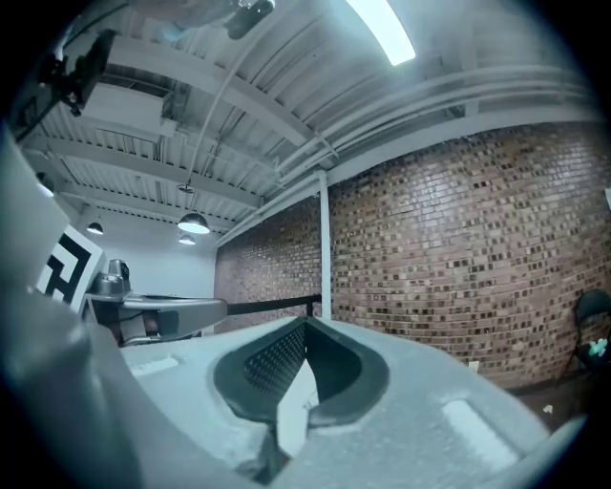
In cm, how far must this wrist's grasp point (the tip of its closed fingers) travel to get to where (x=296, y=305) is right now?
140.0

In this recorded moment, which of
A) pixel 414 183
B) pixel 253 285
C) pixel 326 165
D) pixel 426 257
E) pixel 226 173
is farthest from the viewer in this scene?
pixel 253 285

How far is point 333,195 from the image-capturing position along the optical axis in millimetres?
1815

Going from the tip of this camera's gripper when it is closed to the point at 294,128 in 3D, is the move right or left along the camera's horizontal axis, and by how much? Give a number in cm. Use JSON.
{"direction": "left", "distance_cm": 13.2}

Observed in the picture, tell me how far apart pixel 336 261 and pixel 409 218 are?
877mm

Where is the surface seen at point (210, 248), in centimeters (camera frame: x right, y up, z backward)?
(-395.1, -15.6, -528.3)

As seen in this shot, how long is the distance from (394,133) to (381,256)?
1.481 m

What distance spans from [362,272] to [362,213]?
634mm

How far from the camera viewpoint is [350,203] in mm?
1616

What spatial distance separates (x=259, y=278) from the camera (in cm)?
275.0

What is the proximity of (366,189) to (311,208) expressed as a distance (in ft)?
2.671

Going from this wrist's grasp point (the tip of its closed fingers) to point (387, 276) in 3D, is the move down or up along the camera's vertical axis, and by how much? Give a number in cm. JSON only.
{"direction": "down", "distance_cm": 23.8}

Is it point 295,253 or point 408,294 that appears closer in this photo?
point 408,294

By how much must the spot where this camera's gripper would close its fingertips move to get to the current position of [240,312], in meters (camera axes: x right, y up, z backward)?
(-0.499, -0.460, -0.871)

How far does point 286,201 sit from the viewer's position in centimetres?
247.6

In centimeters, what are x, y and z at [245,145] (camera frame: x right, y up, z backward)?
(-88.2, 143.3, -175.4)

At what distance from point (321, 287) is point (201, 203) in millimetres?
3670

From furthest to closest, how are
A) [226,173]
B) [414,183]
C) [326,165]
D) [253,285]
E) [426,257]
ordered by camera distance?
[253,285]
[226,173]
[326,165]
[414,183]
[426,257]

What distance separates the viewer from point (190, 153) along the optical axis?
5.494 ft

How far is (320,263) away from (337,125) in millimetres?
1541

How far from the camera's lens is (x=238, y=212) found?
388.7cm

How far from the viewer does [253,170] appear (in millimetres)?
2099

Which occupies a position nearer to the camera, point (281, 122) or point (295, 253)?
point (281, 122)

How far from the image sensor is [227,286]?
4000mm

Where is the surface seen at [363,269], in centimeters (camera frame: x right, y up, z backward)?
(56.8, -25.1, -139.6)

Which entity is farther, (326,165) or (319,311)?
(326,165)

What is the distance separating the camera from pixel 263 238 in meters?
2.879
